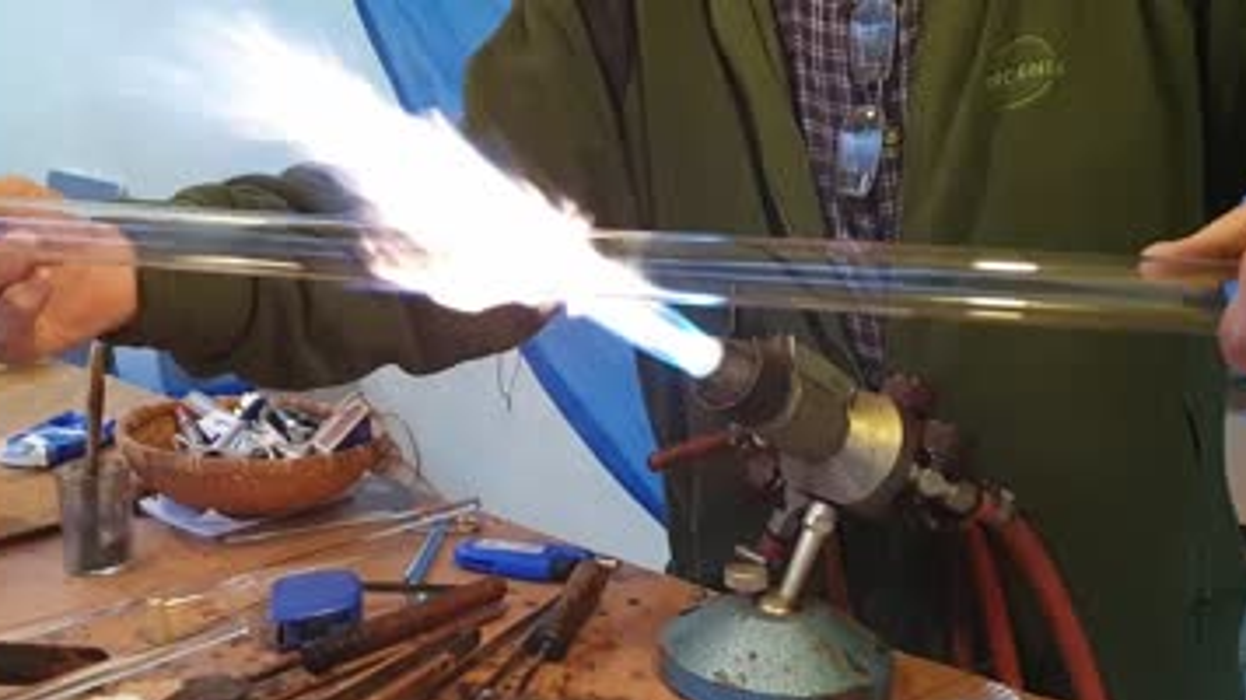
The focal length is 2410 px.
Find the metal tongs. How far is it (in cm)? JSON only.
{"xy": [530, 656], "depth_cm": 140.6}
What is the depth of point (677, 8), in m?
1.531
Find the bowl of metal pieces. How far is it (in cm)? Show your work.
Pixel: (250, 453)
Edges: (120, 449), (386, 453)
Size in the image = sqrt((386 - 120)**2 + (453 - 449)**2) = 266 px
Physical size ~ 18.4 cm
Depth = focal length * physical size / size in the image = 2410 * 18.4 / 266 = 166.7 cm
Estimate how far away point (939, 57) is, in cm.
145.9
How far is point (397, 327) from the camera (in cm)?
152.4
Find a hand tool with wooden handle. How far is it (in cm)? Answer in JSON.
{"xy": [334, 649], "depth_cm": 138.1}
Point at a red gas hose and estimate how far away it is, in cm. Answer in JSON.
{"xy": [1055, 610], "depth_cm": 141.9}
